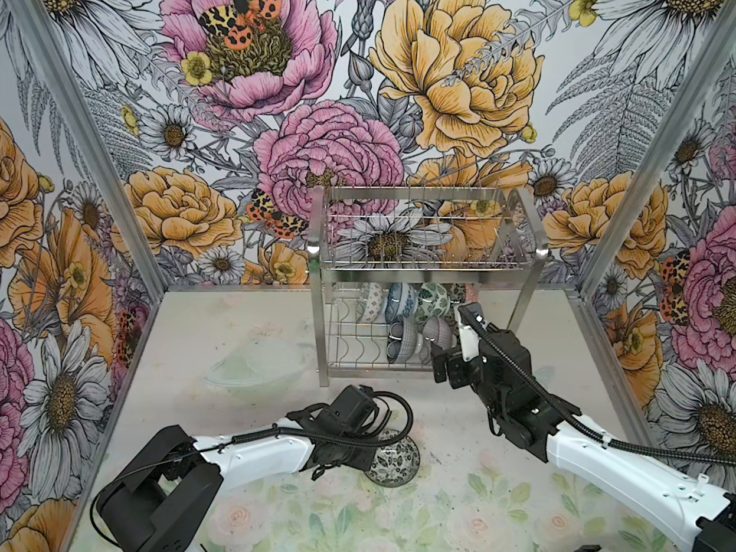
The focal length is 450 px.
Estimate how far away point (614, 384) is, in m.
1.070
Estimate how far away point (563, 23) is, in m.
0.800
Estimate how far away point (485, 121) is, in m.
0.929
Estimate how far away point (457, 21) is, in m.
0.798
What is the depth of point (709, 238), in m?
0.858
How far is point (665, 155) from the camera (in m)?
0.954
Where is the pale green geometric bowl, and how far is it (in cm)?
(371, 291), 104.0 cm
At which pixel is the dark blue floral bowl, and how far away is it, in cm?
(394, 329), 106.1 cm
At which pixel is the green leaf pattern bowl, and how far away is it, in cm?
(435, 300), 104.3 cm
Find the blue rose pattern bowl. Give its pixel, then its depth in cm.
(392, 293), 114.4 cm
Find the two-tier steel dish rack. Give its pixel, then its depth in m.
(394, 264), 1.221 m
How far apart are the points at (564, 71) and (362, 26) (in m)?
0.397
